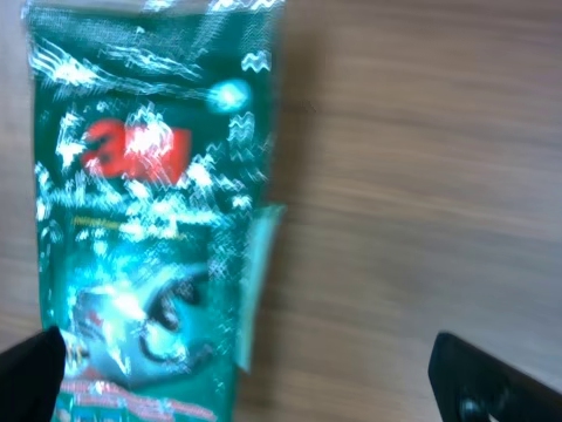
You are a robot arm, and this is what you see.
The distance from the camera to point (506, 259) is 239 millimetres.
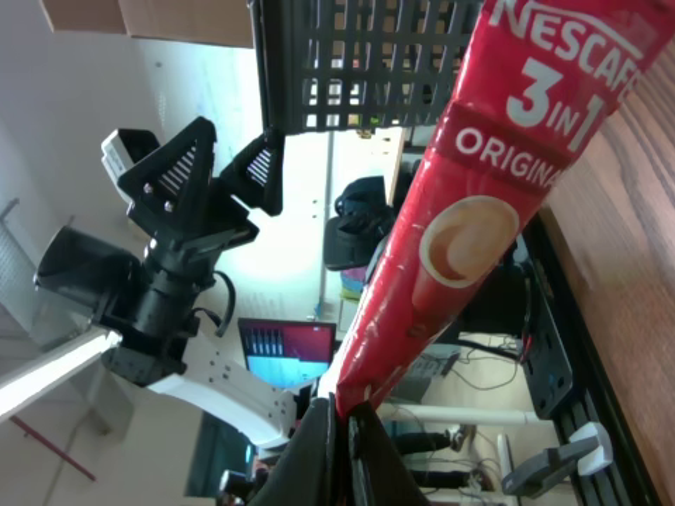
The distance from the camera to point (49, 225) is 2666 millimetres.
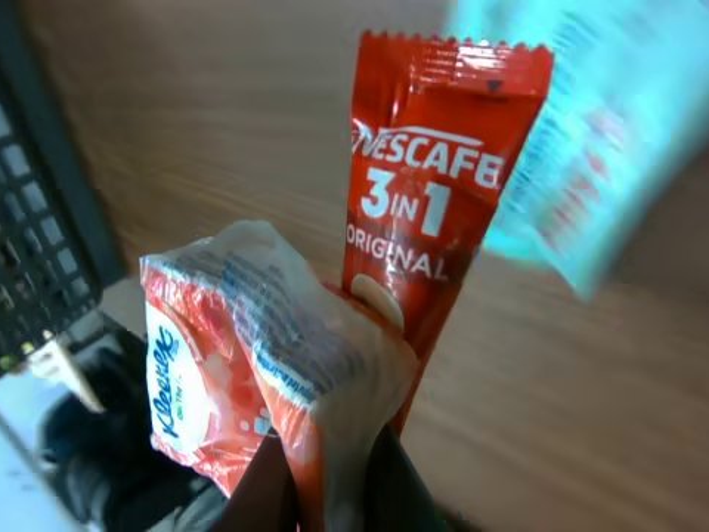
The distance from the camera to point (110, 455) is 388 millimetres.
